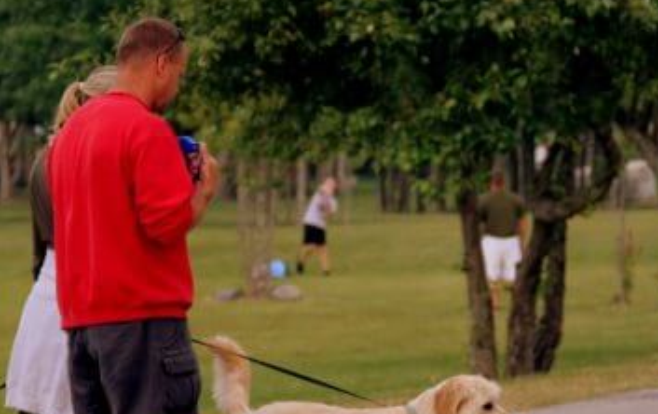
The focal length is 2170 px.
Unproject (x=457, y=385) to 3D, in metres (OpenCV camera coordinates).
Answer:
(0.48, 0.66, 8.07)

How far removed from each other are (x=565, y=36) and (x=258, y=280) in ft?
62.3

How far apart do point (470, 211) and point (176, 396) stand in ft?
47.1

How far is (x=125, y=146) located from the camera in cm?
737

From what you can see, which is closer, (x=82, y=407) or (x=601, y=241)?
(x=82, y=407)

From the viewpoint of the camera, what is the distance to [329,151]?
20.2 m

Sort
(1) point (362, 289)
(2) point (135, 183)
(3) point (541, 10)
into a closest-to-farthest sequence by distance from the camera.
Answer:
(2) point (135, 183), (3) point (541, 10), (1) point (362, 289)

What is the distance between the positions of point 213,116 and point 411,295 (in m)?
16.9

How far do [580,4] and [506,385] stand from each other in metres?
3.30

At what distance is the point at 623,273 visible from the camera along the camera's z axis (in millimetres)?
34204

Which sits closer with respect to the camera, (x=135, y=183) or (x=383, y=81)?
(x=135, y=183)

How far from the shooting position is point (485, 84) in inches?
734

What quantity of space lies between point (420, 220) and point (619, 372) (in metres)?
43.6

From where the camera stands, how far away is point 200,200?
7450mm

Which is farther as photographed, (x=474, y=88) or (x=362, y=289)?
(x=362, y=289)

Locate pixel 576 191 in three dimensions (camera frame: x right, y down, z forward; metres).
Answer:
(2.61, -0.17, 22.85)

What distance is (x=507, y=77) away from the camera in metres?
18.7

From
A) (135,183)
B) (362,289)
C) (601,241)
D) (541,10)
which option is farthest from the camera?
(601,241)

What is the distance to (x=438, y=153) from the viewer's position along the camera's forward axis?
737 inches

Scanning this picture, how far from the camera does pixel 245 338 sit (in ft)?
98.4

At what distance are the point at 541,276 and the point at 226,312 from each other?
11962 millimetres

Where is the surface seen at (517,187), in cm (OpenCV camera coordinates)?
(566, -59, 6538)

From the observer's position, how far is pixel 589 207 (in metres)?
21.8
